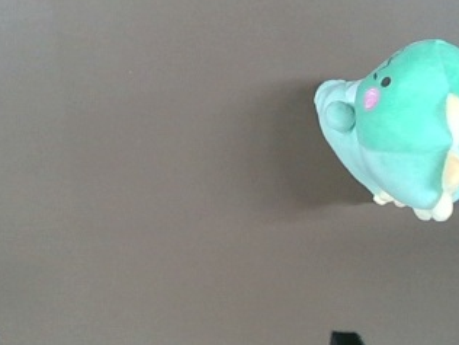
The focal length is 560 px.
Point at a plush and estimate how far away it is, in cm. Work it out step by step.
Location: (414, 130)
Edges: (386, 60), (452, 210)
Size in the image = √((452 - 386)² + (210 - 60)²) = 164 px
True size ≈ 11.9 cm
Depth = focal length · true size / size in the image = 560 · 11.9 / 164 = 40.6 cm
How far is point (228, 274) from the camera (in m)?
0.59
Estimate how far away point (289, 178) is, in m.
0.58
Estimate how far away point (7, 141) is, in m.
0.57
